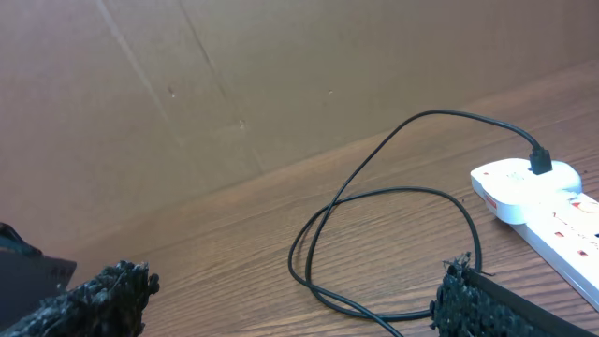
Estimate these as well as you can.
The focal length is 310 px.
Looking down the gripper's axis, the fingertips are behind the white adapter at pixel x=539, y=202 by 15.0 centimeters.
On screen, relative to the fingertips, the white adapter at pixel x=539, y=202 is higher.
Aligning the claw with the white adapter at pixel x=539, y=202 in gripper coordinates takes 20.5 centimeters to the right and 6.3 centimeters down.
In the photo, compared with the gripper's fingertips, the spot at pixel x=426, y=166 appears higher.
